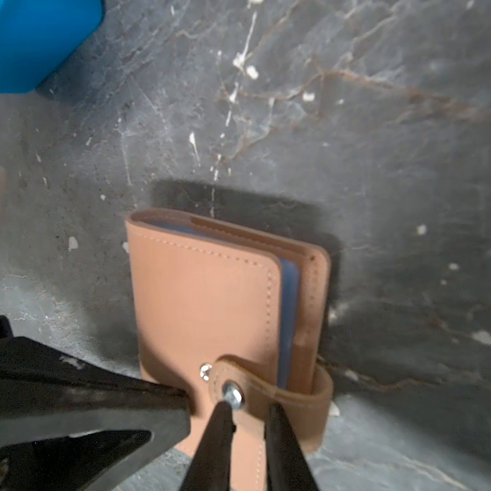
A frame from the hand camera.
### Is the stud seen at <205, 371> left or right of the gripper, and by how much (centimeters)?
1.5cm left.

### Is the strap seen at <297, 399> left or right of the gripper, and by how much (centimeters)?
1.6cm right.

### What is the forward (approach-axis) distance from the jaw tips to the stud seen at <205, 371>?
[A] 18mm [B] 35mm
A

